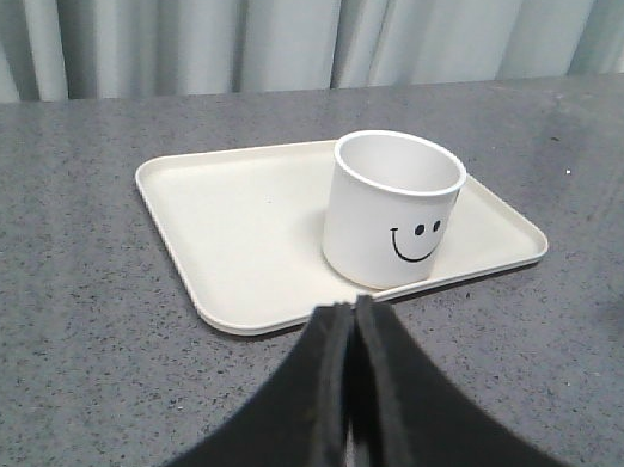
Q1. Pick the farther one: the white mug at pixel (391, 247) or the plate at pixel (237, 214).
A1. The plate is deeper.

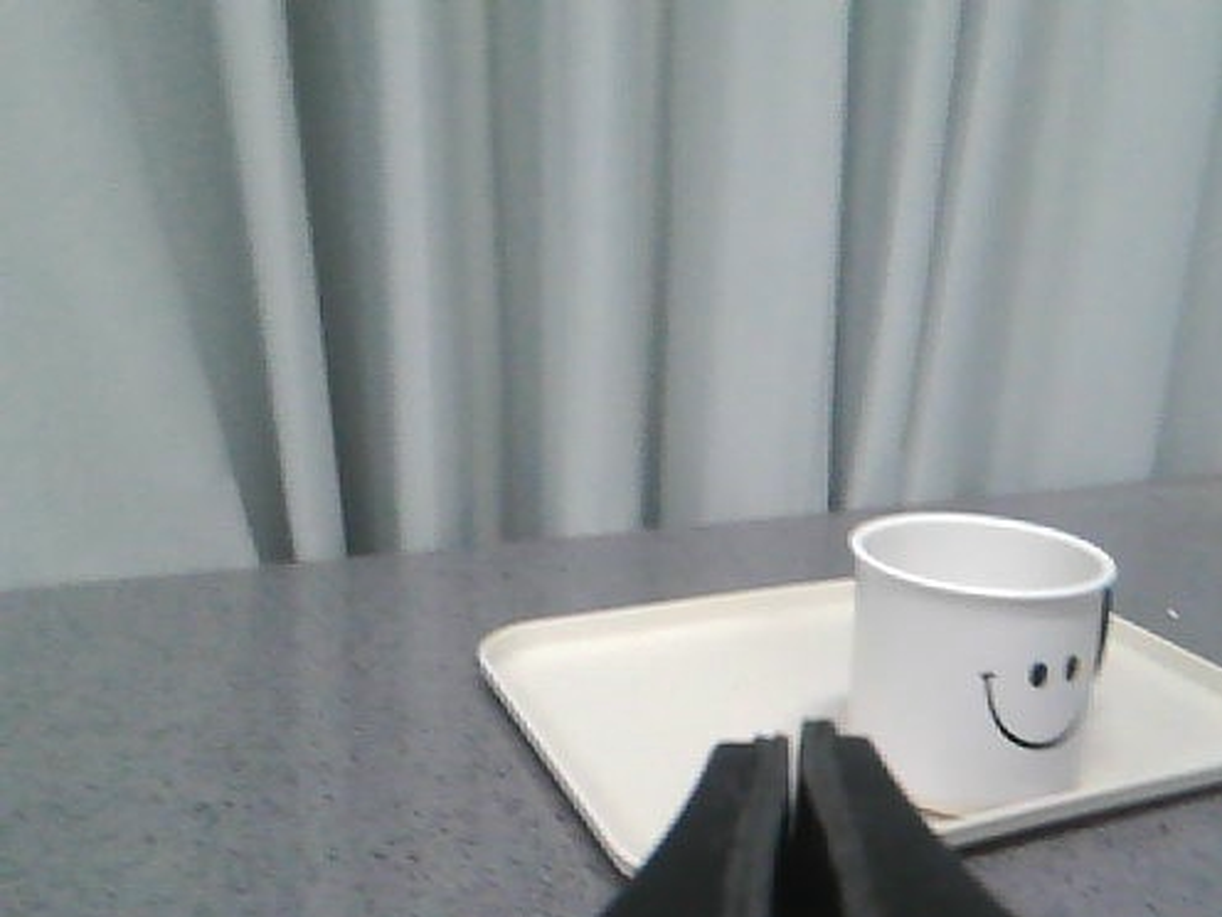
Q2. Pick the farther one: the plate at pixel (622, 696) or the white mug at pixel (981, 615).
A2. The plate is deeper.

